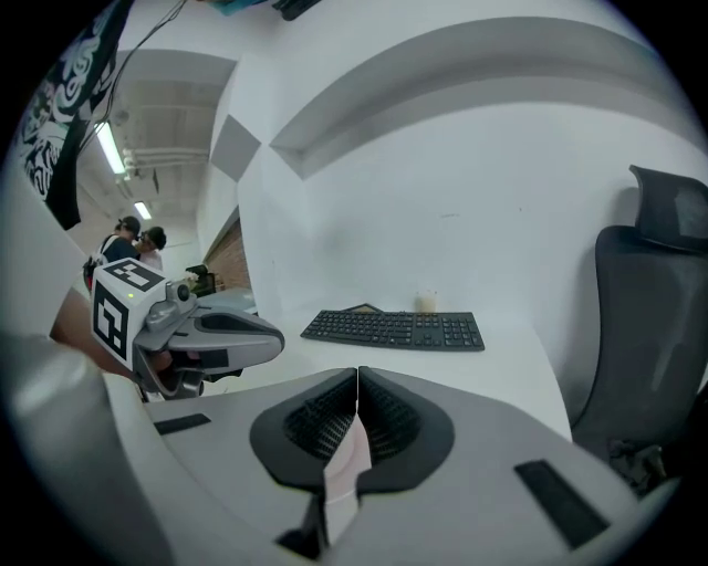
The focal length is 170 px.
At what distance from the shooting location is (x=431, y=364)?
0.955ft

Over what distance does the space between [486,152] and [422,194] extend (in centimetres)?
20.7

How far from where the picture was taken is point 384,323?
1.379 feet

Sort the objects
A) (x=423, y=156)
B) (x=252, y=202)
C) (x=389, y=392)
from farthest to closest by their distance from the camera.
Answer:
(x=252, y=202) → (x=423, y=156) → (x=389, y=392)

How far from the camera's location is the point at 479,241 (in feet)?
1.196

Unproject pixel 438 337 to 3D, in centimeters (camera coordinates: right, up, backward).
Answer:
(18.0, -11.5, -33.8)

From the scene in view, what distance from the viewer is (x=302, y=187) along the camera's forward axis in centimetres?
70.2

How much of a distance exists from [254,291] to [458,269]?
101.0cm

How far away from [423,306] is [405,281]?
0.341 ft

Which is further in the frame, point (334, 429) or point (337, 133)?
point (337, 133)

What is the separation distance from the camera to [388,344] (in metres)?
0.356

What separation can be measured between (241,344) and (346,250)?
1.809 ft

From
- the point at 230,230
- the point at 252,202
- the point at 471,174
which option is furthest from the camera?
the point at 230,230

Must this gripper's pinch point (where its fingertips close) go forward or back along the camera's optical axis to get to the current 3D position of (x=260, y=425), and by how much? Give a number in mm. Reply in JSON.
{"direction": "back", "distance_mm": 65}

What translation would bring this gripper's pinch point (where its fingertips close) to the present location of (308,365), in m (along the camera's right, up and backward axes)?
(-0.101, -0.125, -0.237)

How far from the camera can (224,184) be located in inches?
48.12

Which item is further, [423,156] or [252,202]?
[252,202]

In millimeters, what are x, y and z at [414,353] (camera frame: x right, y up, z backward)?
(123, -145, -332)

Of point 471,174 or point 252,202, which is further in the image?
point 252,202

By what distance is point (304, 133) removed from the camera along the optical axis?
53.0 cm

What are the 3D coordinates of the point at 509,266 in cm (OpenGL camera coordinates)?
(38.2, 4.6, -33.2)

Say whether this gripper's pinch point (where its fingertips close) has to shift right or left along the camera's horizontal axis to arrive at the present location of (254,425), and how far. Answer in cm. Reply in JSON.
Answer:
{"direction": "left", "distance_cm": 2.7}

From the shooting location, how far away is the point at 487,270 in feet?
1.210

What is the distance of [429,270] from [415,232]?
118 millimetres

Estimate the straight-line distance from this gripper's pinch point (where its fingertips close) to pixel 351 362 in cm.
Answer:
25.8

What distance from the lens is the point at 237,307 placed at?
3.412 feet

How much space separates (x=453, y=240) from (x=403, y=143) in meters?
0.329
